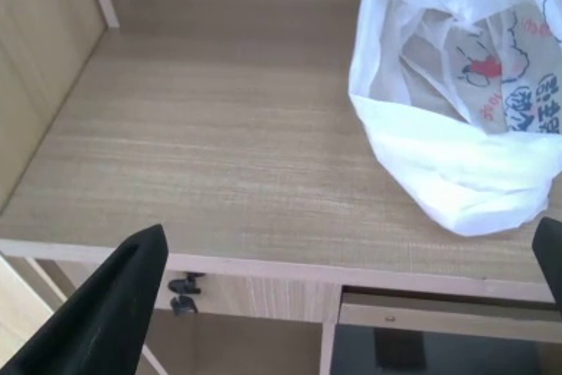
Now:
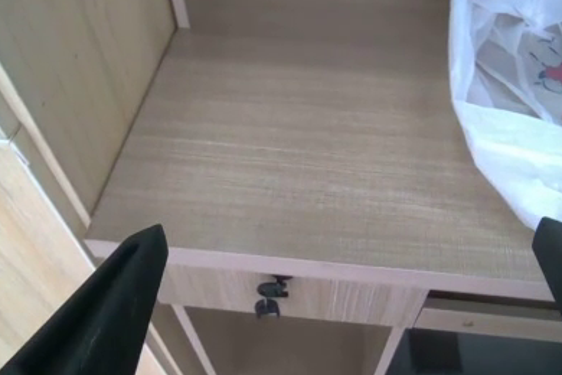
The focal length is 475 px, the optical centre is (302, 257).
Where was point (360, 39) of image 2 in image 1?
[290, 37]
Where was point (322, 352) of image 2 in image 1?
[281, 350]
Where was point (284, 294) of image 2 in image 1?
[197, 291]
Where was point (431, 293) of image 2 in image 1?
[344, 288]
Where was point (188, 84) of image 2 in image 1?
[111, 83]
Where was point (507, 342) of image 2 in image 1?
[472, 338]
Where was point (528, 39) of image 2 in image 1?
[455, 34]
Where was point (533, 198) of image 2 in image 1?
[433, 191]
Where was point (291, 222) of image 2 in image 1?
[197, 219]
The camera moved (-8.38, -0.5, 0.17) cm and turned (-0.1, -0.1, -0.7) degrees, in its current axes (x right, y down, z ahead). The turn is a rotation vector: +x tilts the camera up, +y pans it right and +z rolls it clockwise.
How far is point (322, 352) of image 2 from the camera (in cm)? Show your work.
Match in image 1: (281, 350)
Lens distortion: small
Without the rotation = (281, 350) rotated by (0.1, 0.1, 0.7) degrees = (281, 349)
Shift in x = 281 - 322 = -41 px
Pixels from centre = 281 - 302 = -21 px
Depth = (focal length * move right - pixels from centre * move ahead) / shift = (475 * (-8.38) - (-21) * 0.17) / (-41) = (-3980.5 - (-3.57)) / (-41) = -3976.93 / (-41) = 97.0 cm
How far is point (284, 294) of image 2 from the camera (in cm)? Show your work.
Match in image 1: (197, 291)
Lens distortion: small
Without the rotation = (197, 291) rotated by (0.1, 0.1, 0.7) degrees = (197, 289)
Shift in x = 197 - 284 = -87 px
Pixels from centre = 197 - 302 = -105 px
Depth = (focal length * move right - pixels from centre * move ahead) / shift = (475 * (-8.38) - (-105) * 0.17) / (-87) = (-3980.5 - (-17.85)) / (-87) = -3962.65 / (-87) = 45.5 cm
